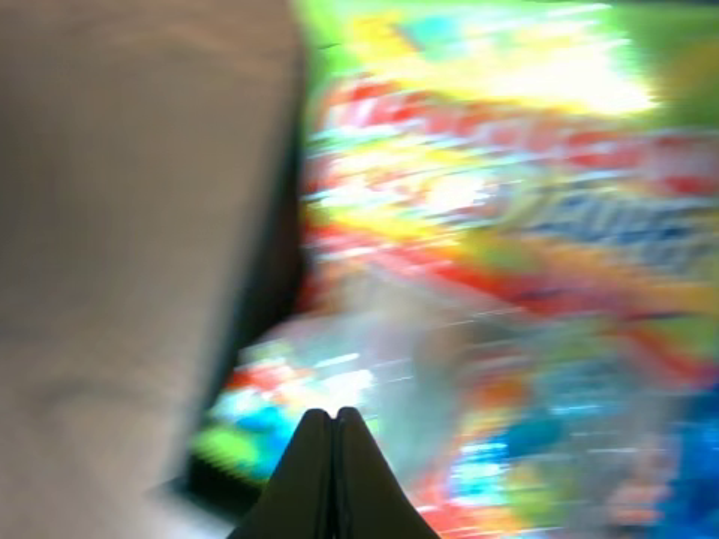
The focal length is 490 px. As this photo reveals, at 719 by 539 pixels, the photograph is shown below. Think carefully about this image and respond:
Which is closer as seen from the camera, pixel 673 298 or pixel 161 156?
pixel 673 298

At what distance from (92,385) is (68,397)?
19 mm

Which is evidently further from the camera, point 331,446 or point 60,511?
point 60,511

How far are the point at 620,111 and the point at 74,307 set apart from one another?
283mm

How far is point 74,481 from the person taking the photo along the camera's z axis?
10.34 inches

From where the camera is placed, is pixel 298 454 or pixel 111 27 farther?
pixel 111 27

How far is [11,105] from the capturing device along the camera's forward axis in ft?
0.967

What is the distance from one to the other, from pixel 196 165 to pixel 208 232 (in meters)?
0.038

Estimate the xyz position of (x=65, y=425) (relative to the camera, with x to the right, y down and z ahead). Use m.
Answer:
(-0.169, 0.090, 0.267)

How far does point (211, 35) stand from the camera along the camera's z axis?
263 millimetres

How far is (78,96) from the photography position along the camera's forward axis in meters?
0.282

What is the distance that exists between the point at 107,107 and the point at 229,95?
0.082 metres

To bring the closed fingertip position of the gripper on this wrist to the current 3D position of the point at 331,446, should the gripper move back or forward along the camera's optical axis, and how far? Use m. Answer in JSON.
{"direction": "back", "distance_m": 0.018}

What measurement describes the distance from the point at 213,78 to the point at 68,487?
0.802 feet

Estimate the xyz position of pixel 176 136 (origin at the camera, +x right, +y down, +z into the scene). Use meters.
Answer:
(-0.102, -0.074, 0.264)

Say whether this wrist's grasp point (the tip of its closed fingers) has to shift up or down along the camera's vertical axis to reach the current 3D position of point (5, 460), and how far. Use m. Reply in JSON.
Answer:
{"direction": "down", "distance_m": 0.080}

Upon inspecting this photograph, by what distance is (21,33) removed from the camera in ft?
0.974

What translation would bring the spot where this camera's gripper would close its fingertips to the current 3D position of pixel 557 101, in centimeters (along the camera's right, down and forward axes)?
(7.3, -9.0, 7.1)

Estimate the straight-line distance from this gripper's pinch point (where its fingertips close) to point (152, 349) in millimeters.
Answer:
194

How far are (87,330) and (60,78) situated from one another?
15.7cm

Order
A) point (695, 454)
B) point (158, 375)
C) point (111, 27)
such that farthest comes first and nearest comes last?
1. point (111, 27)
2. point (158, 375)
3. point (695, 454)

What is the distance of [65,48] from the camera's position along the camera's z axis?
28.7 cm

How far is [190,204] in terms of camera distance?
10.18 inches

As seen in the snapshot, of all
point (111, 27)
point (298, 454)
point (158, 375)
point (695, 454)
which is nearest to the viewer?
point (298, 454)

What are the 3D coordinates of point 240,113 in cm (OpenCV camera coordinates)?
(-6.4, -8.4, 25.5)

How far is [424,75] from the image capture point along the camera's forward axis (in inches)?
6.83

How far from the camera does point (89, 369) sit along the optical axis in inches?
10.47
